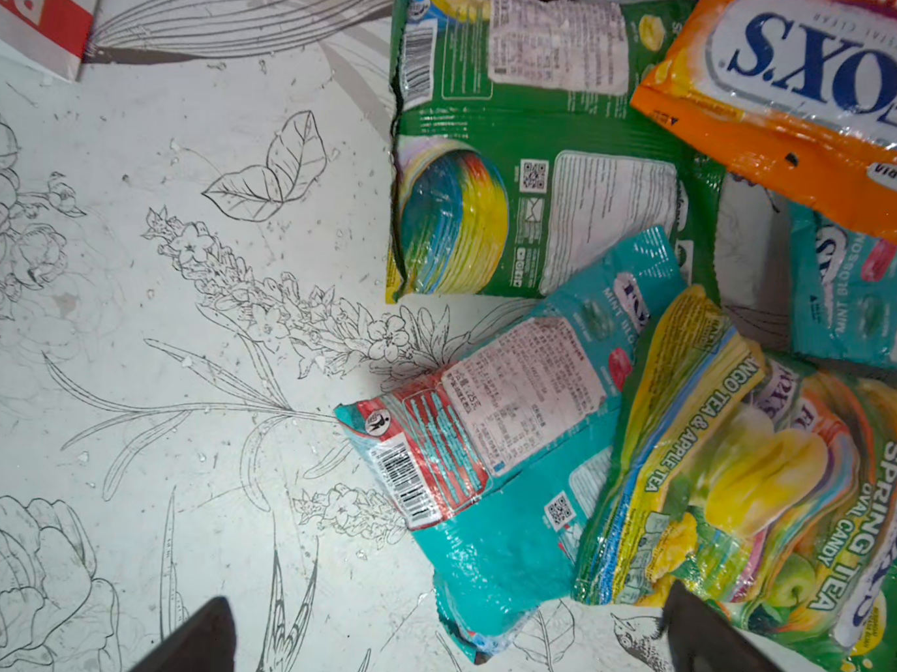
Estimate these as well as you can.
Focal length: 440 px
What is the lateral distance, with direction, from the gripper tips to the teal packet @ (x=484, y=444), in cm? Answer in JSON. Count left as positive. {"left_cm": -1.6}
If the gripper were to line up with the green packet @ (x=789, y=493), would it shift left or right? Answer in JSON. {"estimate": "right"}
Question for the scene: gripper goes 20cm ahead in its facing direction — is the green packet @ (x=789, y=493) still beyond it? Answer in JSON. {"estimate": false}
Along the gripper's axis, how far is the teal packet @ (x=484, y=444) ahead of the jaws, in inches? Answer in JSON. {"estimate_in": 3.4}
